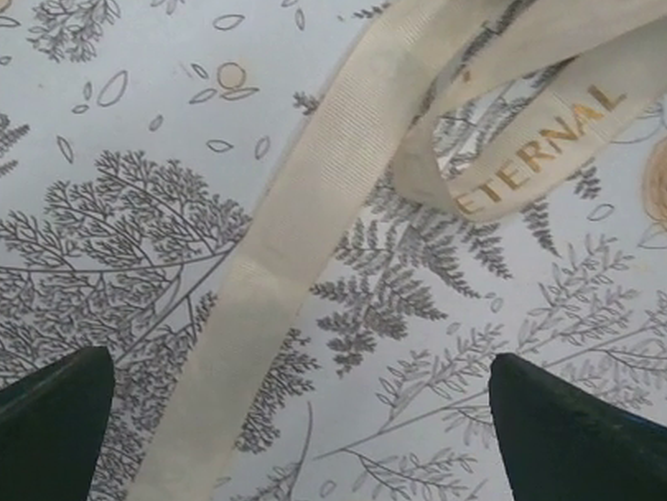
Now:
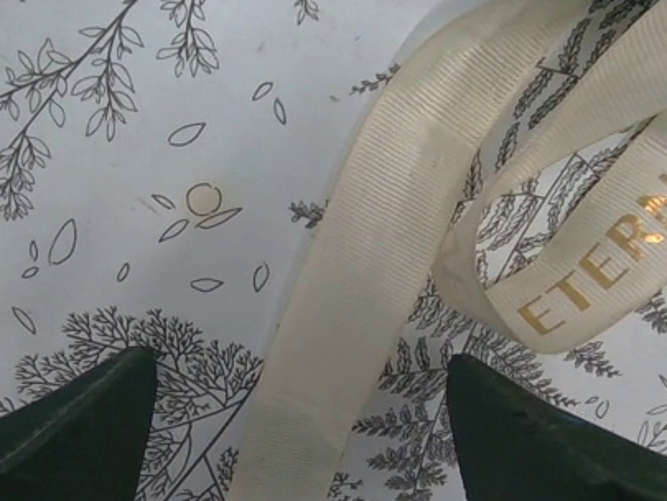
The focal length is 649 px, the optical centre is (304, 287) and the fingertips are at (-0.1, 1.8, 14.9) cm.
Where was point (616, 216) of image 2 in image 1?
[524, 142]
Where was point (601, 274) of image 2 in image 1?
[511, 180]
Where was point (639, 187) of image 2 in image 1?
[542, 123]
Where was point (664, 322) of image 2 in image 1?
[546, 240]
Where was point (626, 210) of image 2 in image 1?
[531, 137]
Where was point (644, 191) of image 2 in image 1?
[545, 126]
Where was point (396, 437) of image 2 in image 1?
[342, 303]
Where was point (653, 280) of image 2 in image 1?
[544, 186]
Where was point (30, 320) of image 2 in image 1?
[70, 150]
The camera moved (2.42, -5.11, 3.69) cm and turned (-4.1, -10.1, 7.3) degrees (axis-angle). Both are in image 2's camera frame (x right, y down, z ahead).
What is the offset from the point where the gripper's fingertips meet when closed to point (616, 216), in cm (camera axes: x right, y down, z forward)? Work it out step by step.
Match in image 1: (524, 142)
Lens distortion: small
Without the rotation = (524, 142) rotated by (4.1, 10.1, -7.3) degrees = (641, 41)
Disparity in y = 41 − 216 = -175 px
Pixels from centre = 41 − 287 = -246 px
Depth = (focal length × move down − pixels from centre × move ahead) ÷ disparity = (649 × (-5.11) − (-246) × 3.69) ÷ (-175) = (-3316.39 − (-907.74)) ÷ (-175) = -2408.65 ÷ (-175) = 13.8 cm
Right of the camera = (x − centre x) × depth ÷ focal length = (616 − 304) × 13.8 ÷ 649 = 6.6 cm
Down from the camera = (y − centre y) × depth ÷ focal length = (216 − 287) × 13.8 ÷ 649 = -1.5 cm
Offset = (right, down, depth) − fingertips = (6.6, -1.5, 13.8) − (-0.1, 1.8, 14.9) = (6.7, -3.3, -1.1) cm
Would the fingertips close on that exact spot? no
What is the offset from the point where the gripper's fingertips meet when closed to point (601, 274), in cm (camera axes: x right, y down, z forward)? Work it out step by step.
Match in image 1: (511, 180)
Lens distortion: small
Without the rotation = (511, 180) rotated by (4.1, 10.1, -7.3) degrees = (630, 86)
Disparity in y = 86 − 274 = -188 px
Pixels from centre = 86 − 287 = -201 px
Depth = (focal length × move down − pixels from centre × move ahead) ÷ disparity = (649 × (-5.11) − (-201) × 3.69) ÷ (-188) = (-3316.39 − (-741.69)) ÷ (-188) = -2574.7 ÷ (-188) = 13.7 cm
Right of the camera = (x − centre x) × depth ÷ focal length = (601 − 304) × 13.7 ÷ 649 = 6.3 cm
Down from the camera = (y − centre y) × depth ÷ focal length = (274 − 287) × 13.7 ÷ 649 = -0.3 cm
Offset = (right, down, depth) − fingertips = (6.3, -0.3, 13.7) − (-0.1, 1.8, 14.9) = (6.4, -2.1, -1.2) cm
Would the fingertips close on that exact spot? no
